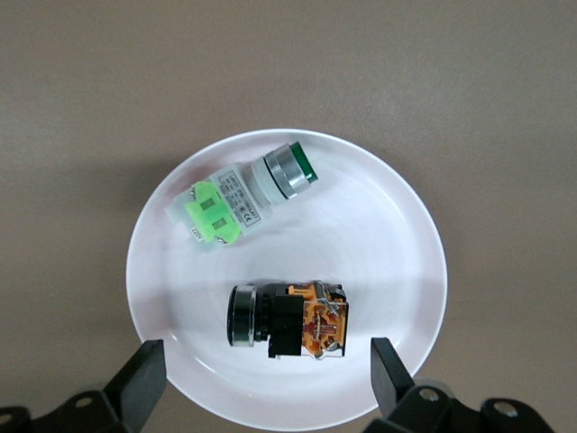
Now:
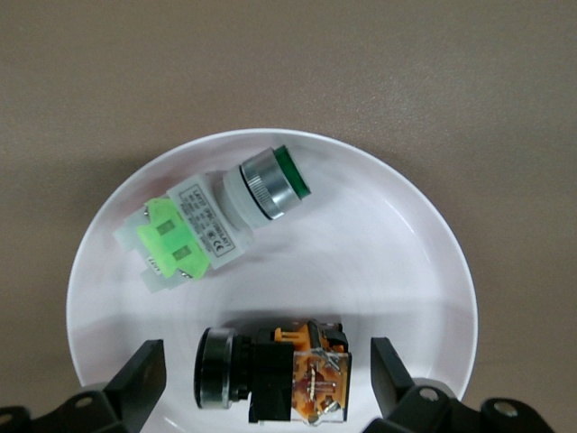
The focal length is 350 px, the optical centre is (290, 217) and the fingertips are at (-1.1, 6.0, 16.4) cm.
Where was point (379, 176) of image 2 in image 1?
[372, 167]
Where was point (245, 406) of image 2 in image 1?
[265, 345]
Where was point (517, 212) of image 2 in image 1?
[481, 196]
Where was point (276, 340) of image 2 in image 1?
[290, 294]
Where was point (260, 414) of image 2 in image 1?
[277, 350]
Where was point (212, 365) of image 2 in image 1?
[241, 312]
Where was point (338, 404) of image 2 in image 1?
[338, 343]
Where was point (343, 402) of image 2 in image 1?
[341, 341]
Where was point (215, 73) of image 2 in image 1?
[242, 84]
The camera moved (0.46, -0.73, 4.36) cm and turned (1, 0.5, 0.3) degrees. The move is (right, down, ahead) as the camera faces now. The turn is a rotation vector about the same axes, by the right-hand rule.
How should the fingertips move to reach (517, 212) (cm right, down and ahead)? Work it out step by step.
In image 1: (481, 196)
Lens distortion: small
With the camera's turn undone = (481, 196) rotated by (-1, -0.5, -0.3) degrees = (477, 201)
Shift in x = 477 - 517 = -40 px
Pixels from centre = 477 - 290 = 187 px
Depth = (focal length * move right - pixels from centre * move ahead) / shift = (350 * 0.46 - 187 * 4.36) / (-40) = (161 - 815.32) / (-40) = -654.32 / (-40) = 16.4 cm
Right of the camera: about 10.8 cm
Down from the camera: about -0.3 cm
From the fingertips = (right, down, depth) - fingertips = (10.8, -0.3, 16.4) - (-1.1, 6.0, 16.4) = (11.9, -6.3, 0.0) cm
Between the fingers? no
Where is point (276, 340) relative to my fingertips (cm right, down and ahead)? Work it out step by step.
In image 1: (290, 294)
Lens distortion: small
With the camera's turn undone = (290, 294) rotated by (-1, -0.5, -0.3) degrees = (287, 300)
Shift in y = 300 - 340 = -40 px
Pixels from centre = 300 - 217 = 83 px
Depth = (focal length * move down - pixels from centre * move ahead) / shift = (350 * (-0.73) - 83 * 4.36) / (-40) = (-255.5 - 361.88) / (-40) = -617.38 / (-40) = 15.4 cm
Right of the camera = (x - centre x) * depth / focal length = (276 - 290) * 15.4 / 350 = -0.6 cm
Down from the camera = (y - centre y) * depth / focal length = (340 - 217) * 15.4 / 350 = 5.4 cm
From the fingertips = (right, down, depth) - fingertips = (-0.6, 5.4, 15.4) - (-1.1, 6.0, 16.4) = (0.5, -0.6, -1.0) cm
Between the fingers? yes
